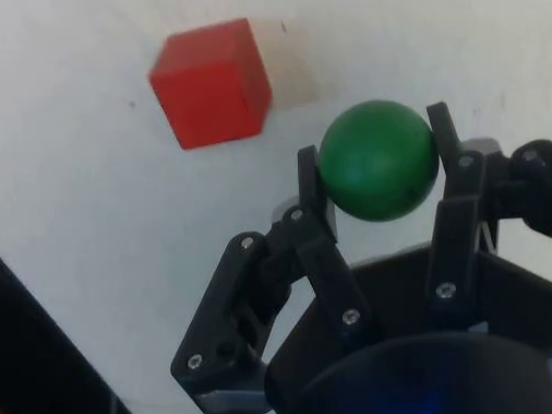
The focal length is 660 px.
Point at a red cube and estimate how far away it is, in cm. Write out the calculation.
Pixel: (212, 84)
Endpoints: (195, 29), (225, 141)
Apparent span = √((225 - 195)² + (141 - 29)²) = 116 px
True span ≈ 6.6 cm
Distance from the camera = focal length × true span / apparent span = 660 × 6.6 / 116 = 37.6 cm
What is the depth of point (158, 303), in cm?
55.8
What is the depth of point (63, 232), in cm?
51.3
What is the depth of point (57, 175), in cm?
47.4
